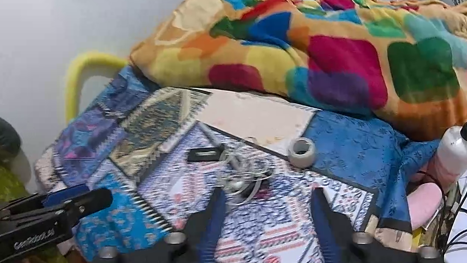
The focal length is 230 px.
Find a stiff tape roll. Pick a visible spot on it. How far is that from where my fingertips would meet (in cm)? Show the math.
Where the fingertips would meet: at (267, 201), depth ≈ 12.9 cm
Stiff tape roll: at (302, 151), depth ≈ 31.9 cm
Ahead = object depth - fingertip depth = 31.9 - 12.9 = 19.0 cm
Right of the fingertips ≈ 5.1 cm
Down from the fingertips ≈ -1.8 cm
Straight-line distance = sqrt(ahead^2 + right^2 + down^2) = sqrt(19.0^2 + 5.1^2 + (-1.8)^2) = 19.8 cm
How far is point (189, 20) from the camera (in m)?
0.661
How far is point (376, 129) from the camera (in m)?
0.336
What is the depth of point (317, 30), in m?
0.436
